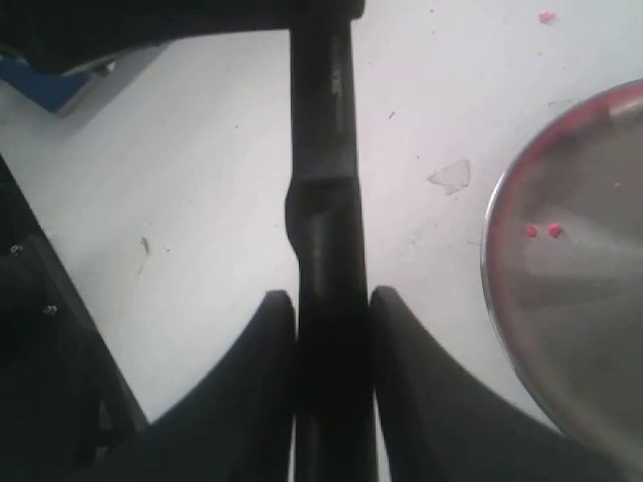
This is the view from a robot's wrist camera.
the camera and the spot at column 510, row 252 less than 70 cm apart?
yes
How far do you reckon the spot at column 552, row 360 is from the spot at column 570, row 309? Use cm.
My estimate is 3.5 cm.
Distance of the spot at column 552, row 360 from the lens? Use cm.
The depth is 30.7 cm.
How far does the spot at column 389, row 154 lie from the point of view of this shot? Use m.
The camera is 0.382 m from the spot at column 389, row 154.
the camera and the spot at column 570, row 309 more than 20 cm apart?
yes
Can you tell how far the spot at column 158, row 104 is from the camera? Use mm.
452 mm, roughly.
